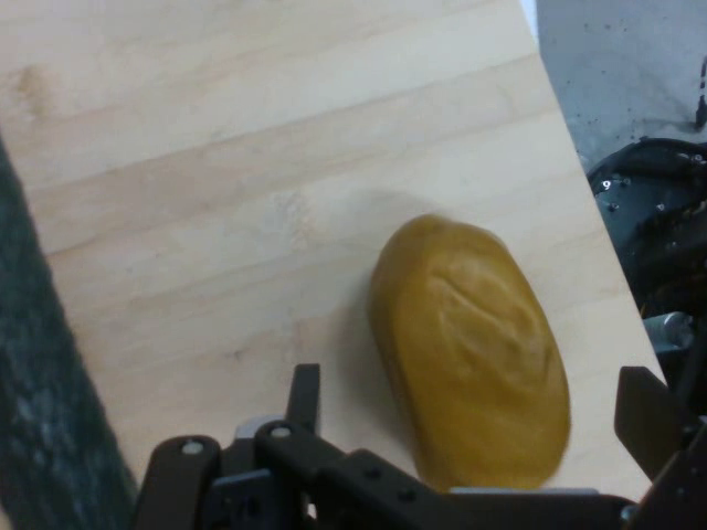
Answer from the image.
Q1. Need to know how much deeper the cutting board at pixel x=220, y=166 is than the brown bread roll at pixel x=474, y=348. Reply in plain English.
A1. The gap is 2.0in.

Q2. Compute the depth of the surface at x=602, y=93 in camera coordinates. Reply in plain English.
A2. Estimated at 36.3in.

Q3. Can you tell how far the surface at x=672, y=141 is from the camera? Reply in plain English.
A3. Approximately 28.0in.

Q4. Which is the far one, the surface at x=513, y=168 or the surface at x=432, y=230? Reply in plain English.
A4. The surface at x=513, y=168.

Q5. How far are the brown bread roll at pixel x=474, y=348 and the cutting board at pixel x=220, y=166 from each other? Reply in plain English.
A5. Roughly 4.4in in a straight line.

Q6. does the camera sit more than 4in from the surface at x=136, y=201
(Y/N)
A6. Y

Q7. Tell me the distance from the viewpoint to the surface at x=6, y=74. Reply in plain English.
A7. Maybe 9.3in.

